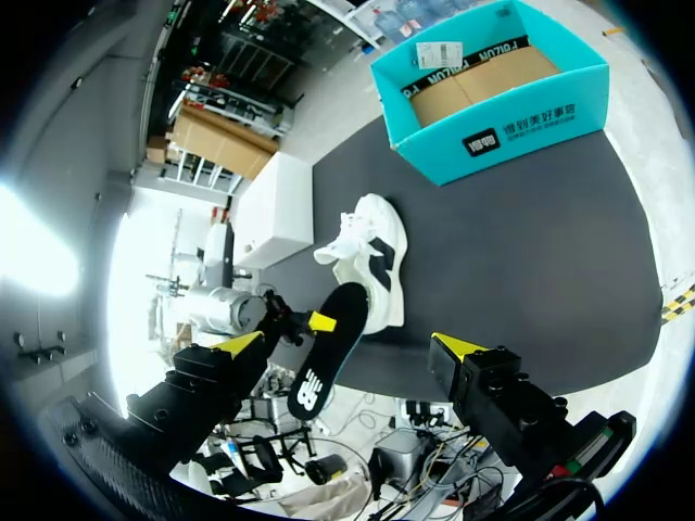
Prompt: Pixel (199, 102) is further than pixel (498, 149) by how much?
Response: 1.893 m

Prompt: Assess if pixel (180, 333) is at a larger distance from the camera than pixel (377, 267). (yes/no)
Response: yes

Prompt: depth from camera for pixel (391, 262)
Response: 0.436 m

